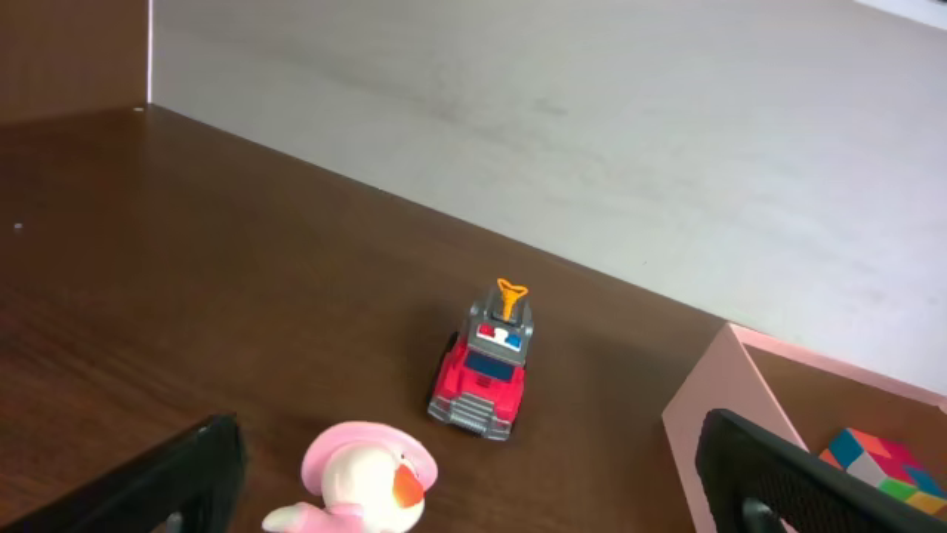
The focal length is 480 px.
(1) If you nudge a selection box from the multicoloured puzzle cube at 873,458 to the toy on this image using arrow keys, do you press left or right?
A) right
B) left
Solution: B
(2) If the multicoloured puzzle cube at 873,458 started tipping sideways toward the toy, which side of the multicoloured puzzle cube at 873,458, right or left as the camera sees it, would need a brace?
A) left
B) right
Solution: A
